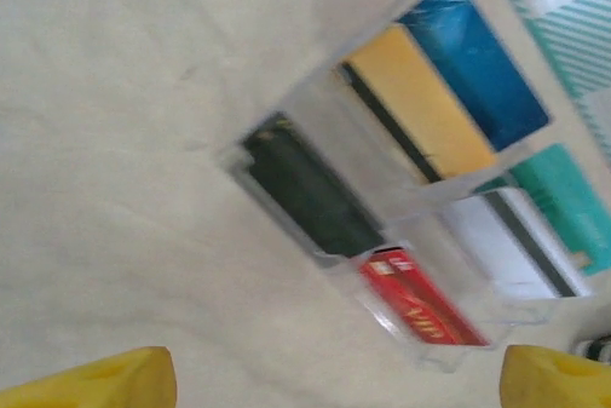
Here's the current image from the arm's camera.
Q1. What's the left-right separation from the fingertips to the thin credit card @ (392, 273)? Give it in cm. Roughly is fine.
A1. Right by 3 centimetres.

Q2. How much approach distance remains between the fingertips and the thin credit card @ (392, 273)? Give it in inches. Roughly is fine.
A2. About 6 inches.

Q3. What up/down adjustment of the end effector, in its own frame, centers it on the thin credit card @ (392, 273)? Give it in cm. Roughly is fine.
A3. Down by 9 centimetres.

